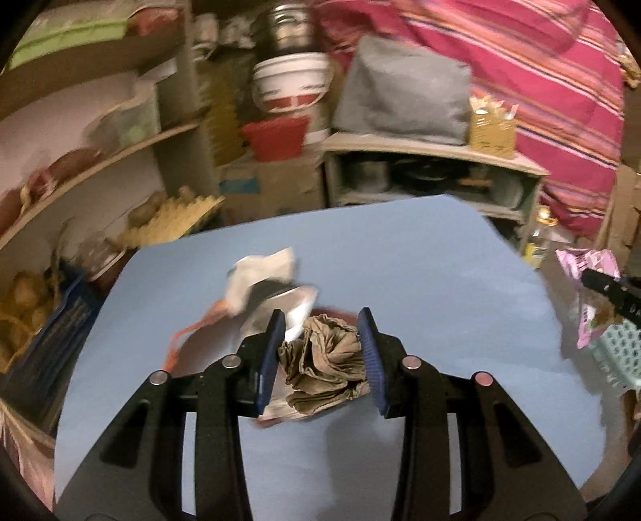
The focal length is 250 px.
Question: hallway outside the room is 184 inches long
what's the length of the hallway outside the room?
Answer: The hallway is 184 inches long.

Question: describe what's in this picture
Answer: A black two-fingered gripper is over a light blue tabletop with crumpled brown paper and other scraps, with cluttered shelves and a pink striped cloth behind.

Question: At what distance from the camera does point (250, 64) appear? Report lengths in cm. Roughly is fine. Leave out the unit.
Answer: 79

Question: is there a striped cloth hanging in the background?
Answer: Yes, a pink striped cloth hangs at the back.

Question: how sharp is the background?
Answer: Somewhat soft and blurry.

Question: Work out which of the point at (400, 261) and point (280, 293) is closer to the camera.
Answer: point (280, 293)

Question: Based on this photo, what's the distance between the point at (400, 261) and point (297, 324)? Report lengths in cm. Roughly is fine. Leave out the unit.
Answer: 19

